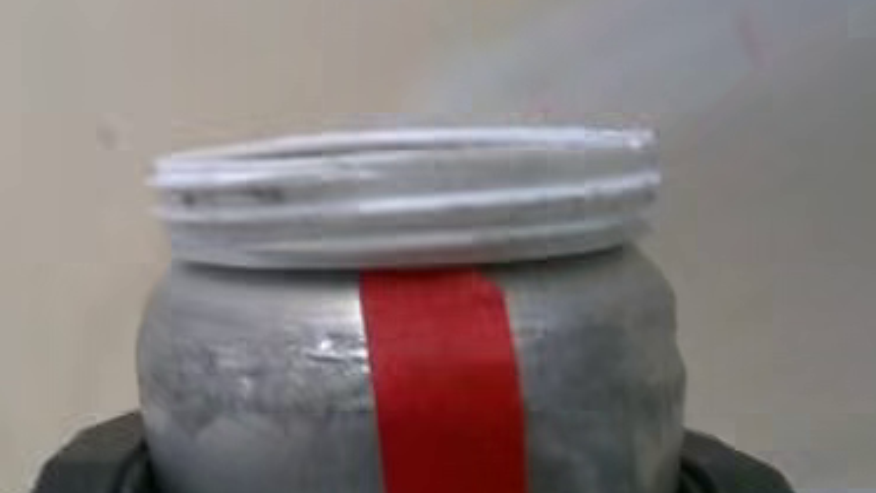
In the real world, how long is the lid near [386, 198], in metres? 0.04
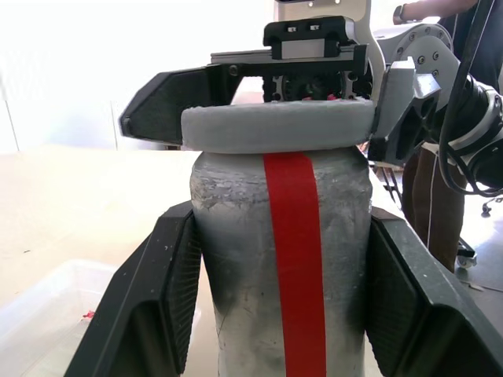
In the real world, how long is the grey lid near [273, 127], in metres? 0.04
